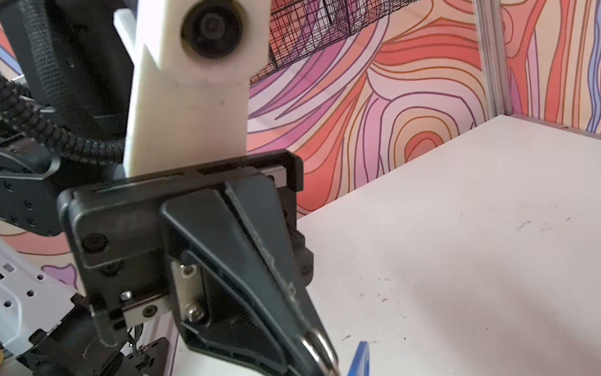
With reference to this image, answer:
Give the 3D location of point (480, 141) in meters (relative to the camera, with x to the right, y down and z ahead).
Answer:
(0.351, -0.084, 0.657)

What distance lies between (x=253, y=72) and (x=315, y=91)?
58.0 cm

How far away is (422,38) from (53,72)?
65.8cm

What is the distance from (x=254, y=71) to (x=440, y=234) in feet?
1.394

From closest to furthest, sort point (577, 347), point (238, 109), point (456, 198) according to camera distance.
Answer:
1. point (238, 109)
2. point (577, 347)
3. point (456, 198)

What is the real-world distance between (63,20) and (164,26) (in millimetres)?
100

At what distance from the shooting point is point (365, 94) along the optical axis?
2.318 feet

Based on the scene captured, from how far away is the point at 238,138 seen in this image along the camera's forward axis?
0.165m

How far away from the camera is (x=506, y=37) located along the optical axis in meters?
0.681

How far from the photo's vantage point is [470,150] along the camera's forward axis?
0.643 m

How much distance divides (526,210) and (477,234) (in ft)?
0.245

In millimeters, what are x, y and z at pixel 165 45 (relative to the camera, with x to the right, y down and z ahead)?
(-37, -37, 109)

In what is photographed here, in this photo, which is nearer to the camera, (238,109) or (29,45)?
(238,109)

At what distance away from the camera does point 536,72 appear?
62.9cm

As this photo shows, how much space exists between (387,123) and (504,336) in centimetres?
49.1

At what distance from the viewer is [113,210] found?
130mm

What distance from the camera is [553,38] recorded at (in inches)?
22.55

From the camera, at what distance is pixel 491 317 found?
33.5 cm

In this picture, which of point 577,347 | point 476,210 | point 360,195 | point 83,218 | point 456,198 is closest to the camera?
point 83,218

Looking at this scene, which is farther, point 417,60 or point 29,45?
point 417,60

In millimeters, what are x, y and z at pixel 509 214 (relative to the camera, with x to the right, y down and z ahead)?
(288, 34, 454)

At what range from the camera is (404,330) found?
1.218 feet

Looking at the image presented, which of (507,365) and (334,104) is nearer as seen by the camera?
(507,365)
